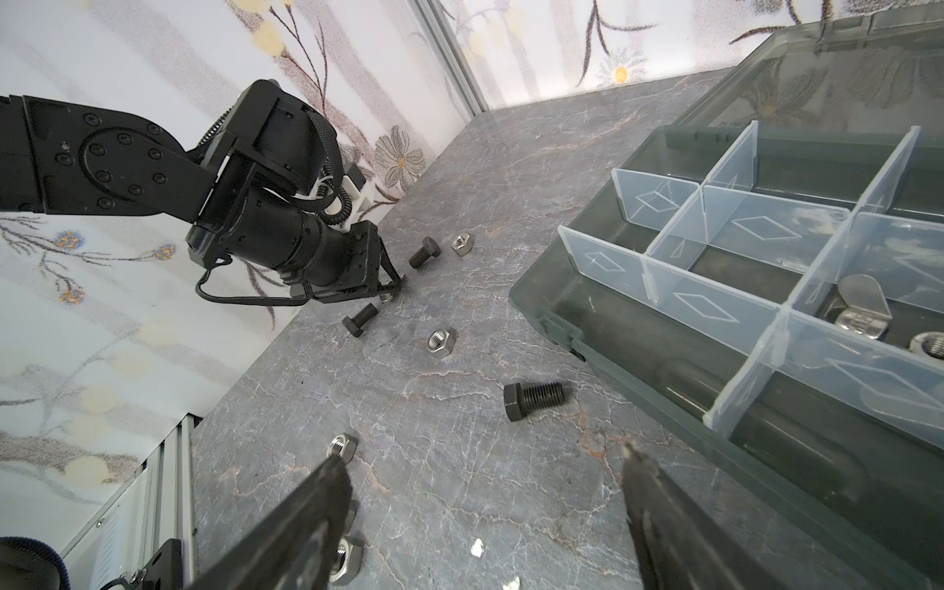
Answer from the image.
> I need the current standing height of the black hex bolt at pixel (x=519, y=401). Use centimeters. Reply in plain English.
It stands 2.3 centimetres high.
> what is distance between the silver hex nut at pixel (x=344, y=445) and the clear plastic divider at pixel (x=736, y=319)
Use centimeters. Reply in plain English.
Straight line: 31.2 centimetres.
